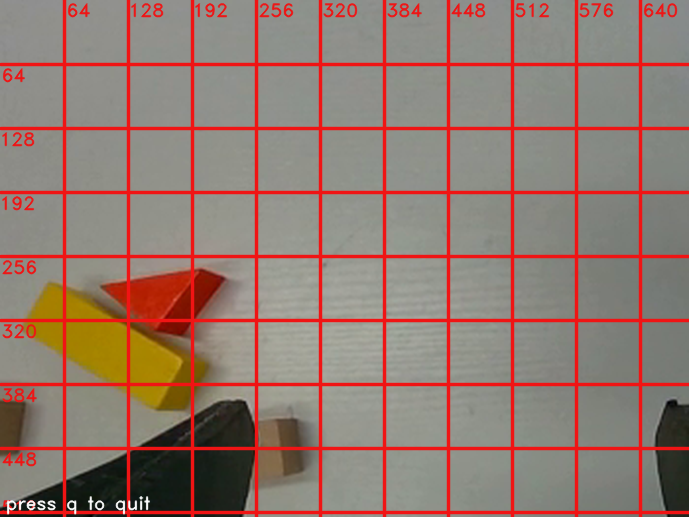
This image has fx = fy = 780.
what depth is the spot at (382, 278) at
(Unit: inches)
About 13.6 inches

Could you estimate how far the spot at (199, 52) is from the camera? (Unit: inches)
About 15.4 inches

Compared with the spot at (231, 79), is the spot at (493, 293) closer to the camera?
Yes

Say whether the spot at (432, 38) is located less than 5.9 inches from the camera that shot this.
No

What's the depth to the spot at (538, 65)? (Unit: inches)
About 13.7 inches

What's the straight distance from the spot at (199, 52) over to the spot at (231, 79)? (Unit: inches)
About 0.9 inches

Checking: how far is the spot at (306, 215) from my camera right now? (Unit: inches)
About 14.2 inches

